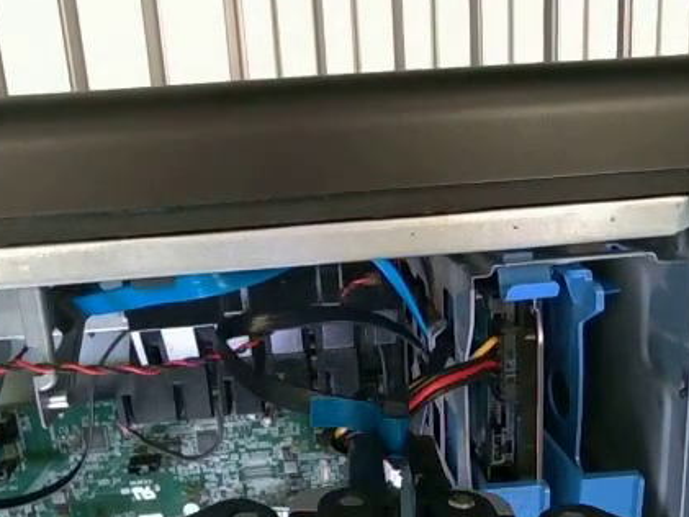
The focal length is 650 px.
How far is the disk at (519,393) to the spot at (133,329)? The actual distance between the disk at (519,393) and the spot at (133,329) is close to 0.143 metres.
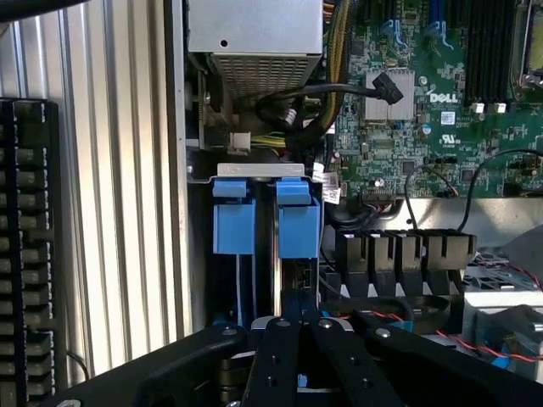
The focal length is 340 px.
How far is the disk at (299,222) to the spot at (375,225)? The actual distance between the disk at (299,222) and the spot at (375,225) is close to 0.180 metres.
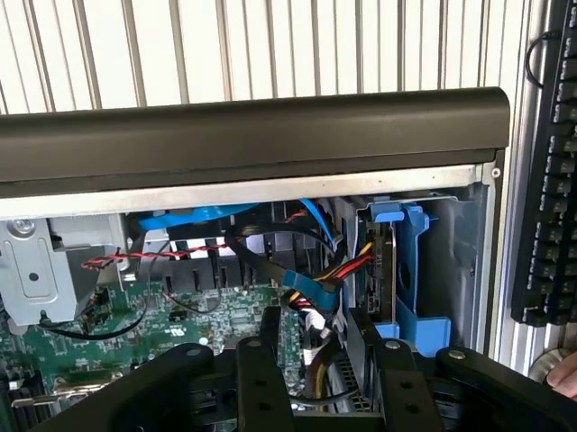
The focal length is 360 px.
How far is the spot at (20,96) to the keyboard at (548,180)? The actual distance between the spot at (20,96) and the keyboard at (548,180) is close to 0.500 metres.
